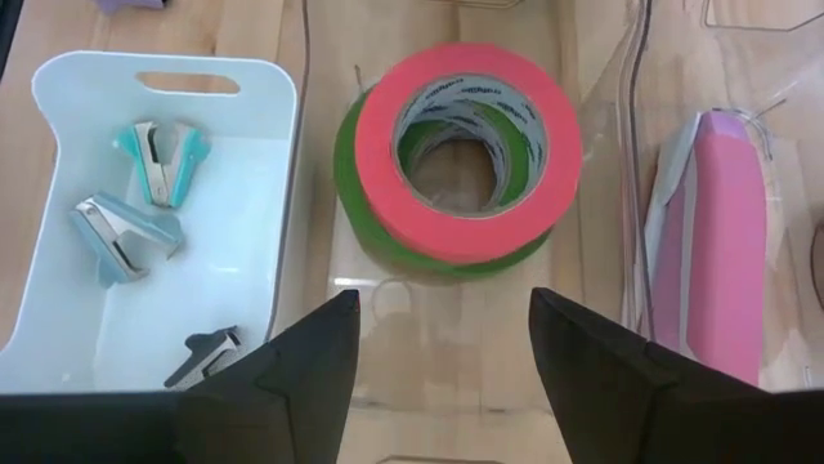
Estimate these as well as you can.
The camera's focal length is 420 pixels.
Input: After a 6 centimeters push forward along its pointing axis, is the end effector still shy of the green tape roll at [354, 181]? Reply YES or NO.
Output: YES.
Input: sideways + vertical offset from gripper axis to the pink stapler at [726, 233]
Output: 16.0 centimeters to the right / 2.1 centimeters down.
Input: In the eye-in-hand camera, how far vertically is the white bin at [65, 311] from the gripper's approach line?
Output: 6.8 centimeters down.
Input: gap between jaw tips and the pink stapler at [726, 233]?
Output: 19.7 centimeters.
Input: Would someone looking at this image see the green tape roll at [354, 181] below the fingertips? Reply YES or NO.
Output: NO.
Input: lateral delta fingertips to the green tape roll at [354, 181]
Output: 4.1 centimeters to the left.
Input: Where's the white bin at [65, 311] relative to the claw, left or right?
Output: Left.
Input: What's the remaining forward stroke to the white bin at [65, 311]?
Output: 10.9 centimeters.
